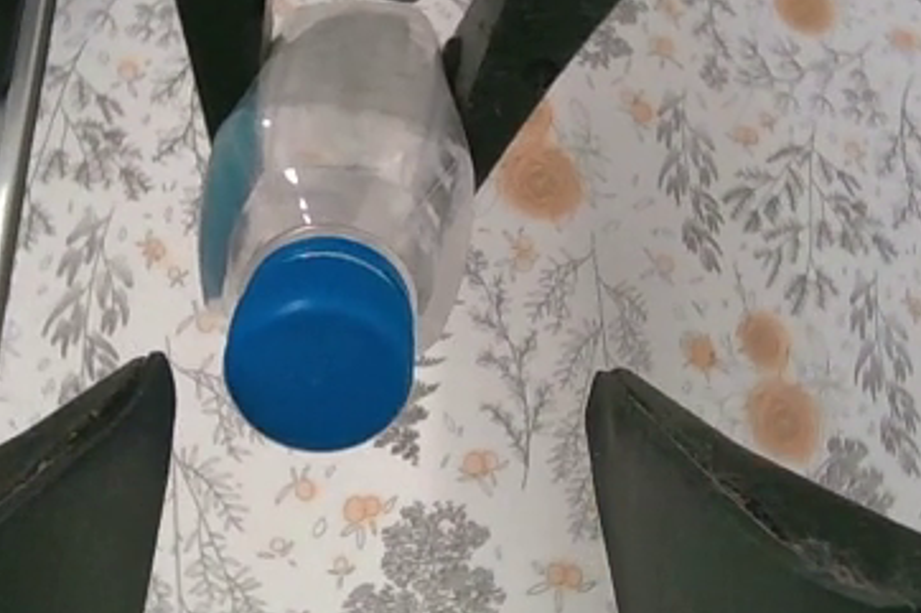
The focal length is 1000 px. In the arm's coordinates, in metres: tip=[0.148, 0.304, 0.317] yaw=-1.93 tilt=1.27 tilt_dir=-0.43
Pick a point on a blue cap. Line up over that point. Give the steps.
Blue cap: at (321, 329)
Where the gripper would land: (368, 403)
Error right in the picture ≈ -0.009 m
Error up in the picture ≈ 0.009 m
Picture right, in the arm's axes = (cos(yaw), sin(yaw)) = (cos(-1.93), sin(-1.93)) = (-0.352, -0.936)
Picture up, in the arm's axes = (-sin(yaw), cos(yaw)) = (0.936, -0.352)
Move = error right * picture right + error up * picture up = -0.009 * (-0.352, -0.936) + 0.009 * (0.936, -0.352) = (0.012, 0.005) m
Target = tip + move = (0.148, 0.304) + (0.012, 0.005) = (0.160, 0.309) m
Distance to move = sqrt(0.012^2 + 0.005^2) = 0.013 m
Lined up already (within 0.02 m)? 0.013 < 0.02, so yes
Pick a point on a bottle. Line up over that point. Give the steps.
Bottle: at (339, 174)
Where the gripper would land: (368, 403)
Error right in the picture ≈ -0.004 m
Error up in the picture ≈ 0.047 m
Picture right, in the arm's axes = (cos(yaw), sin(yaw)) = (cos(-1.93), sin(-1.93)) = (-0.352, -0.936)
Picture up, in the arm's axes = (-sin(yaw), cos(yaw)) = (0.936, -0.352)
Move = error right * picture right + error up * picture up = -0.004 * (-0.352, -0.936) + 0.047 * (0.936, -0.352) = (0.045, -0.013) m
Target = tip + move = (0.148, 0.304) + (0.045, -0.013) = (0.193, 0.291) m
Distance to move = sqrt(0.045^2 + (-0.013)^2) = 0.047 m
Lined up already (within 0.02 m)? 0.047 >= 0.02, so no
